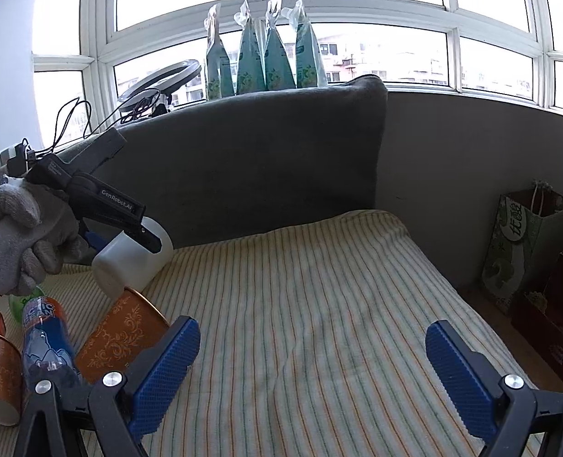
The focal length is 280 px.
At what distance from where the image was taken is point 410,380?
161 millimetres

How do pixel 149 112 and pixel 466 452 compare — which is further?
pixel 149 112

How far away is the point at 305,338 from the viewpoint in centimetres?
21.9

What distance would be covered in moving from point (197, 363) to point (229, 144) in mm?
284

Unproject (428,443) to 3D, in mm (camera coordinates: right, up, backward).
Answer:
(86, -130, -115)

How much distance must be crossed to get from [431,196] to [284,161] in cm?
26.3

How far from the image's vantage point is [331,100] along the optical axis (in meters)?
0.36

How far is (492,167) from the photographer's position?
1.367ft

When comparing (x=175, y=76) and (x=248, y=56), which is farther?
(x=175, y=76)

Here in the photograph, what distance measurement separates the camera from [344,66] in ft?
3.40

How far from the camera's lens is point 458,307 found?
0.684 feet

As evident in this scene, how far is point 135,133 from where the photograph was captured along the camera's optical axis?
0.36 metres

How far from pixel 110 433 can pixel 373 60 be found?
1324 mm

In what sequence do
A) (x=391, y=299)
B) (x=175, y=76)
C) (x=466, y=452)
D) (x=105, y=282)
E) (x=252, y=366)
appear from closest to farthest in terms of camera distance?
(x=466, y=452), (x=252, y=366), (x=391, y=299), (x=105, y=282), (x=175, y=76)

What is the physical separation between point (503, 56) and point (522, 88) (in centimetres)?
23.5

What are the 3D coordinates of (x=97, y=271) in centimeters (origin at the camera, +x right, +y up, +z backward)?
(-21.5, -4.6, -27.3)

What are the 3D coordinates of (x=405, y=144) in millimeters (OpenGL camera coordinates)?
(191, 133, -397)

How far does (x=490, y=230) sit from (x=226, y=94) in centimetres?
61.6

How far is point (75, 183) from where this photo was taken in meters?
0.20

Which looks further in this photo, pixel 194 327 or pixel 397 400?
pixel 397 400

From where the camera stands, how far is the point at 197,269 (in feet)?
1.10

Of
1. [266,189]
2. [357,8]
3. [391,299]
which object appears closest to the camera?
[391,299]

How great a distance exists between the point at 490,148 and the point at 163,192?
1.849ft
